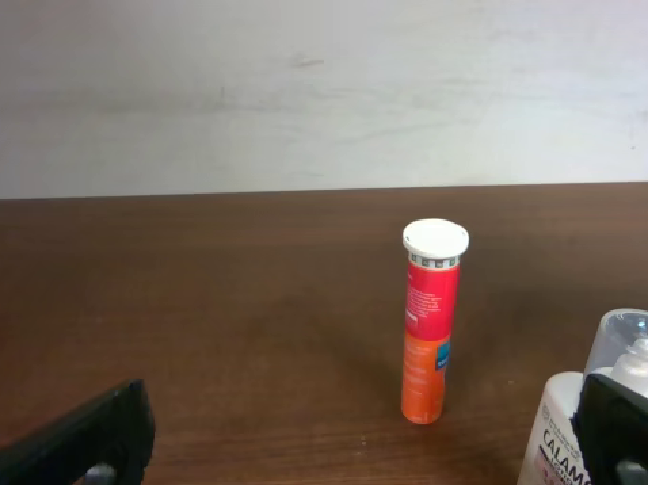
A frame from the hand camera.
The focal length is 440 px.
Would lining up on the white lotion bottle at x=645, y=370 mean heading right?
Yes
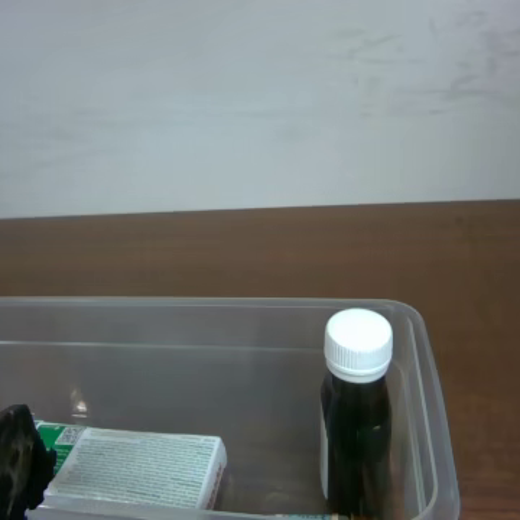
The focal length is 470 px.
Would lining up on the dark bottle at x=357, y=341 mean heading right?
Yes
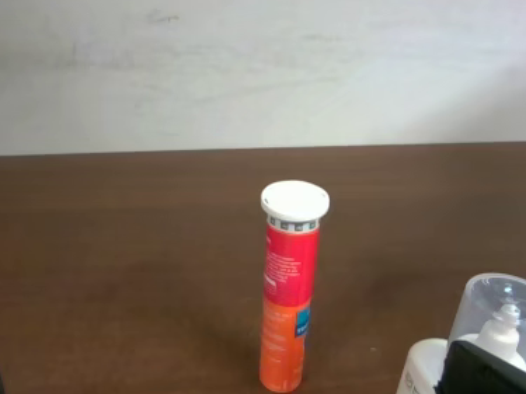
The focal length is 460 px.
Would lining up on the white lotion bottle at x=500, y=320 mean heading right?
Yes
